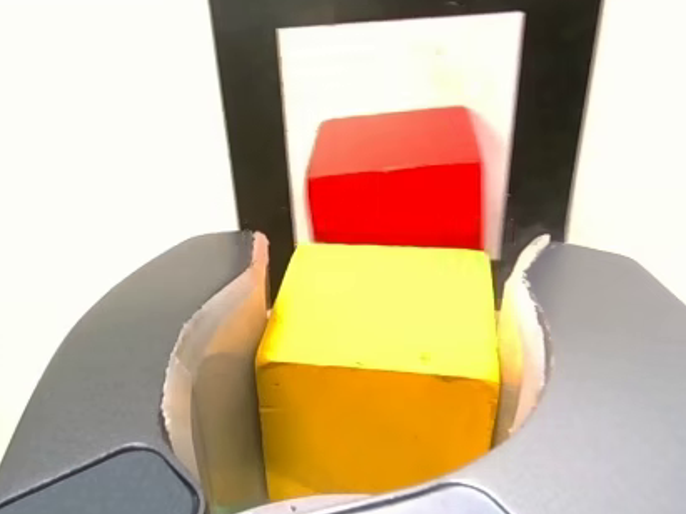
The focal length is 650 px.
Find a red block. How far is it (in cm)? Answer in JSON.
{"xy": [394, 181], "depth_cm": 14.5}
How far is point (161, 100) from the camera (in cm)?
18.7
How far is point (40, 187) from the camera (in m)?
0.21
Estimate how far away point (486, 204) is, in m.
0.19
